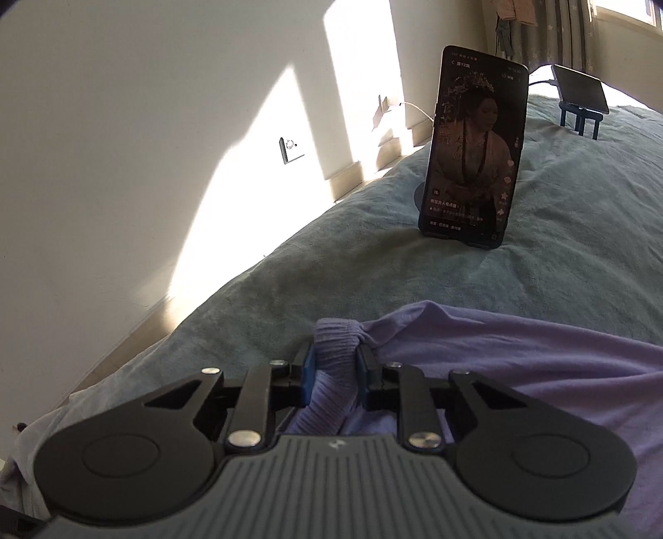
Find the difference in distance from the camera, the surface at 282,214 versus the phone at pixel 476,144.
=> 800 mm.
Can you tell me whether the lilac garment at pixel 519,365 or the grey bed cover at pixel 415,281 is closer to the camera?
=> The lilac garment.
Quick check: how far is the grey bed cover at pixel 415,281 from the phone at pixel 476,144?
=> 123 mm.
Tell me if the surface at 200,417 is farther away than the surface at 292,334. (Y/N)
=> N.
